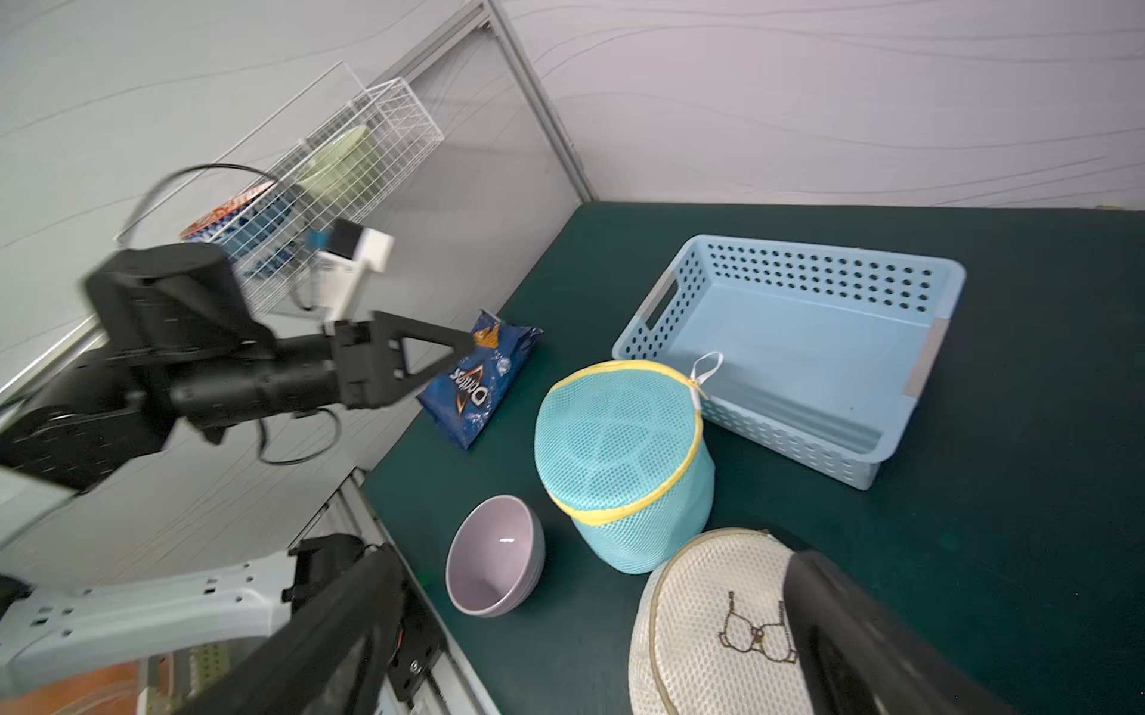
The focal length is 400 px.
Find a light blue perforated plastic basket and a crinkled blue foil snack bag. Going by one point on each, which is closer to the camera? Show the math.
Light blue perforated plastic basket: at (825, 323), depth ≈ 49.5 cm
Crinkled blue foil snack bag: at (463, 395), depth ≈ 68.8 cm
Compare the depths: 49.5 < 68.8
Answer: light blue perforated plastic basket
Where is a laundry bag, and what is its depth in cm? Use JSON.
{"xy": [626, 470], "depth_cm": 34.1}
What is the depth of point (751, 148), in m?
0.65
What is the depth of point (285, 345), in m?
0.31
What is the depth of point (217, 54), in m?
0.53
